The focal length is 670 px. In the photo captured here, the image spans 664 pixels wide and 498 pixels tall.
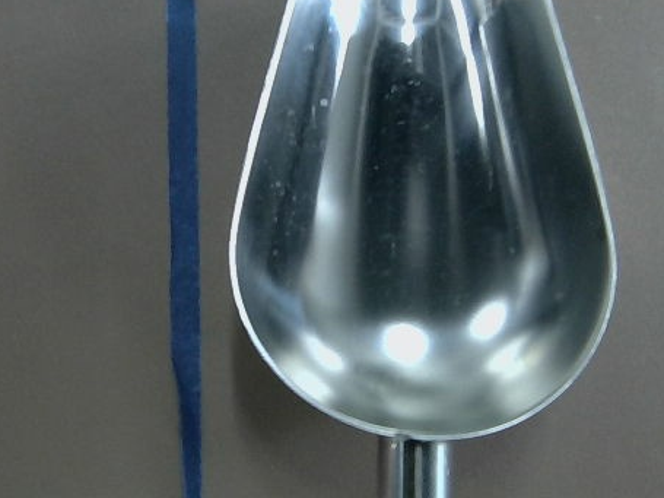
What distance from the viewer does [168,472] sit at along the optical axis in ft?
0.70

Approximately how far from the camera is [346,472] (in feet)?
0.70

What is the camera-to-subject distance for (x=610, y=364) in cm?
21.6

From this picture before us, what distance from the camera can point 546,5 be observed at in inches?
8.71

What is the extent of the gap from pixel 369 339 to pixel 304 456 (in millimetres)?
46

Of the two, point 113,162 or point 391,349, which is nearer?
point 391,349

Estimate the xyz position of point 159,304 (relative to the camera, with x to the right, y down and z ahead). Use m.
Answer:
(-0.056, 0.018, 0.216)

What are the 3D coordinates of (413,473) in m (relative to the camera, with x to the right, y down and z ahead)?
(0.025, 0.070, 0.211)

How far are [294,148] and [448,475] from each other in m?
0.11

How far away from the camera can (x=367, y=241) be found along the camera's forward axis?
20.7 centimetres

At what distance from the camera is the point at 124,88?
22.1cm

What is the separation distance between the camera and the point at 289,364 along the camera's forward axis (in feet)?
0.61

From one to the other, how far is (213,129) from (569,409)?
5.68 inches

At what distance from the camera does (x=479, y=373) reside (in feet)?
0.64

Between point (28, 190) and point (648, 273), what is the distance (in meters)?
0.20

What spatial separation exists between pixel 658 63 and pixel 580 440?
0.12 meters

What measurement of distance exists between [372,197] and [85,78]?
0.10 m

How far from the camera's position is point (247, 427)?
213 millimetres

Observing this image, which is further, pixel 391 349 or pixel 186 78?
pixel 186 78

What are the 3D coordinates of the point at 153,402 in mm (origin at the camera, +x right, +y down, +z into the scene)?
(-57, 49, 214)
